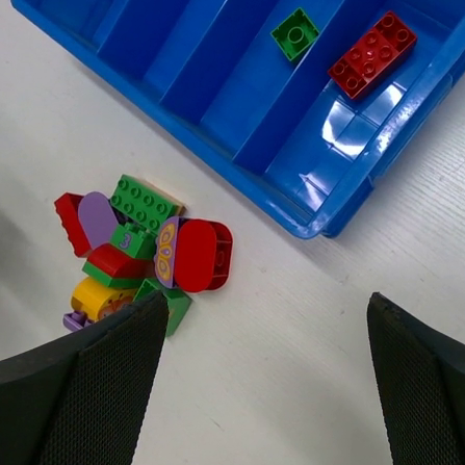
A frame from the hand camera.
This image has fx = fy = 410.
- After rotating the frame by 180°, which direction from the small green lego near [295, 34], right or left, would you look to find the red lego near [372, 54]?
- left
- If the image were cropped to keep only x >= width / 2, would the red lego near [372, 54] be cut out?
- no
